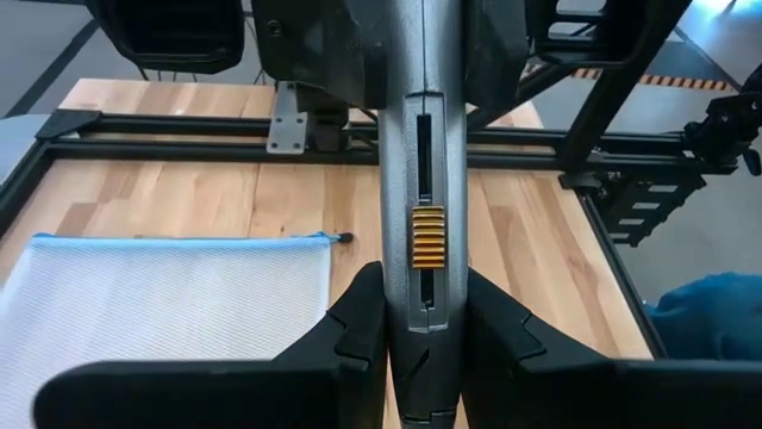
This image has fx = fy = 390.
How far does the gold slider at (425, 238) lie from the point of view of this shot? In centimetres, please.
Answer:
approximately 8cm
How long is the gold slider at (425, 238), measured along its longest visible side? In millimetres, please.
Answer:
approximately 13mm
